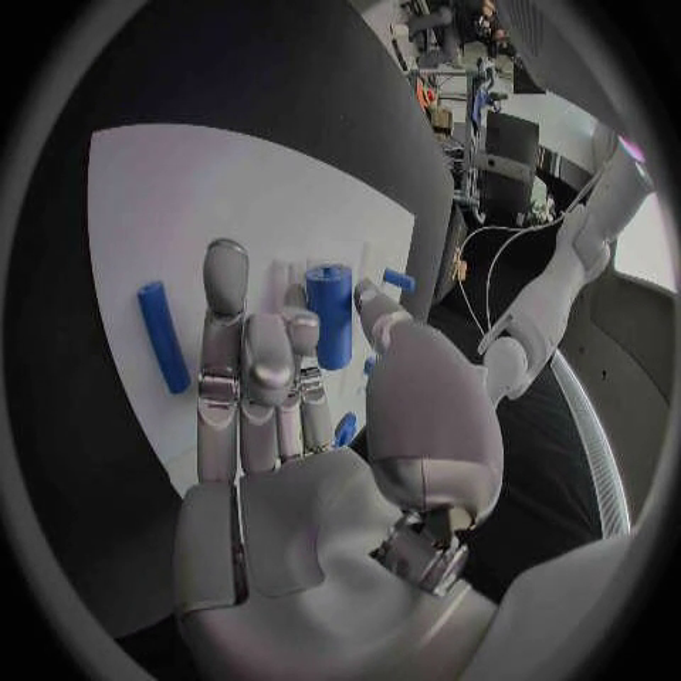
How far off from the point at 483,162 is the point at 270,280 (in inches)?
49.03

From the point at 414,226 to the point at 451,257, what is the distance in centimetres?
125.8

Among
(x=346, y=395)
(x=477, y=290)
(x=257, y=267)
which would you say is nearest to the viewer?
(x=257, y=267)

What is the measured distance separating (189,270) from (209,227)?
0.022 meters

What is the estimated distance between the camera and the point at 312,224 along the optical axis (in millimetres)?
142

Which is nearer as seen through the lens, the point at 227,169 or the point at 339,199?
the point at 227,169

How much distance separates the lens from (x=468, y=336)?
2323mm

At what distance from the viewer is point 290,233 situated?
0.130 metres

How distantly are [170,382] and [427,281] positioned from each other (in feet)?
1.841

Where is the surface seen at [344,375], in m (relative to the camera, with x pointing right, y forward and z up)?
(0.011, 0.254, -0.039)

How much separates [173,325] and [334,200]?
0.143 meters

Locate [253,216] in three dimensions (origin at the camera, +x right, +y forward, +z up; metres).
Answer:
(-0.052, 0.105, 0.062)

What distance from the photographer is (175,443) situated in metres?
0.104

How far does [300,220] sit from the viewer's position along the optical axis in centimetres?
13.2

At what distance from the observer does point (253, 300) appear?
125mm

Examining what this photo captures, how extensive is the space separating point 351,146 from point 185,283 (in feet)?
0.540

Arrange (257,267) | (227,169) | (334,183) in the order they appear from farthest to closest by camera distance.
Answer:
(334,183), (257,267), (227,169)

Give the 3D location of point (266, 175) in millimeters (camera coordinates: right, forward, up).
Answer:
(-44, 100, 84)

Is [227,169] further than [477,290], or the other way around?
[477,290]

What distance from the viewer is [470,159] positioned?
702 millimetres

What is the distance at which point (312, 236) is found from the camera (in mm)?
146

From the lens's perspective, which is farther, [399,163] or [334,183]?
[399,163]

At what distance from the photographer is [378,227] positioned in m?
0.211
